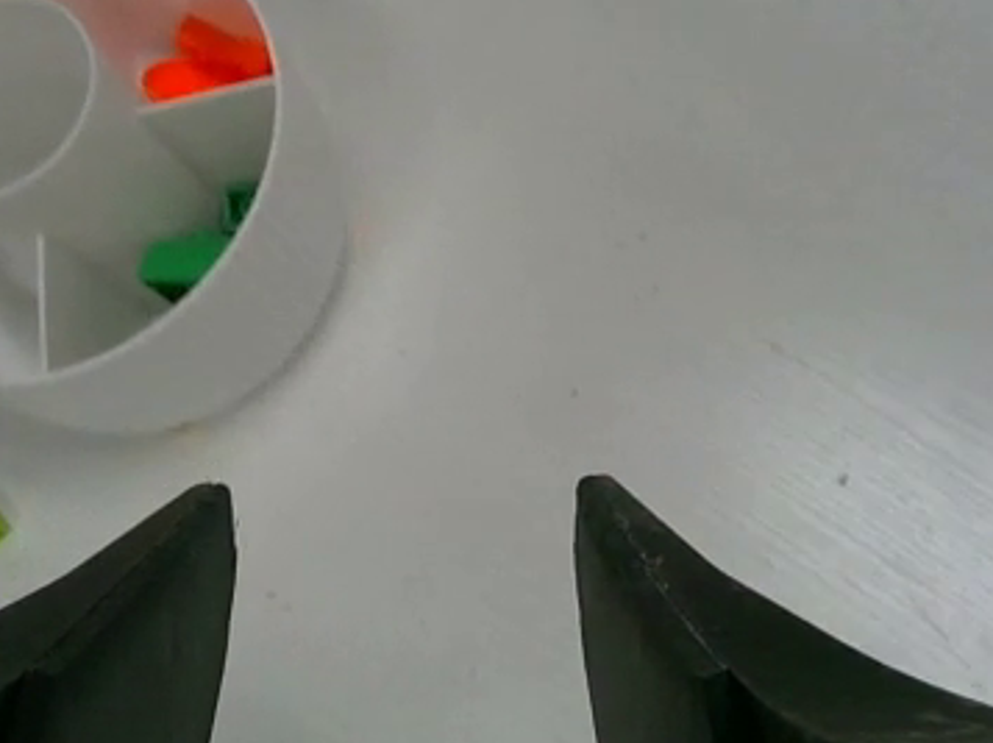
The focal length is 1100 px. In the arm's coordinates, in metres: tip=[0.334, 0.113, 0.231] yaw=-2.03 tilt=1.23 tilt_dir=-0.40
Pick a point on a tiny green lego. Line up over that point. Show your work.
Tiny green lego: at (173, 262)
Spot straight below the gripper: (544, 647)
Error right in the image ≈ -0.097 m
Error up in the image ≈ 0.105 m
Image right, in the arm's axes = (cos(yaw), sin(yaw)) = (cos(-2.03), sin(-2.03)) = (-0.443, -0.896)
Image up, in the arm's axes = (-sin(yaw), cos(yaw)) = (0.896, -0.443)
Move = error right × image right + error up × image up = -0.097 × (-0.443, -0.896) + 0.105 × (0.896, -0.443) = (0.137, 0.040) m
New position = tip + move = (0.334, 0.113) + (0.137, 0.040) = (0.471, 0.153) m
Length of the move = √(0.137² + 0.040²) = 0.143 m
Lined up before the move (within 0.02 m)? 0.143 ≥ 0.02, so no
